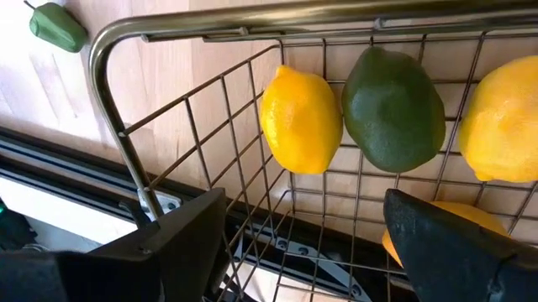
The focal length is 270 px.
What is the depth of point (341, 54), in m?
0.176
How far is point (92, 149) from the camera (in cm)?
30.4
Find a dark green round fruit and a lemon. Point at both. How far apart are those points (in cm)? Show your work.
Dark green round fruit: at (392, 108), depth ≈ 13.7 cm
Lemon: at (301, 117), depth ≈ 15.5 cm
Gap across the image ≈ 4.5 cm
Depth gap = 15.5 − 13.7 = 1.8 cm
Total distance = √(gap across the image² + depth gap²) = √(4.5² + 1.8²) = 4.8 cm
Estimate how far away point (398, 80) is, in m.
0.134
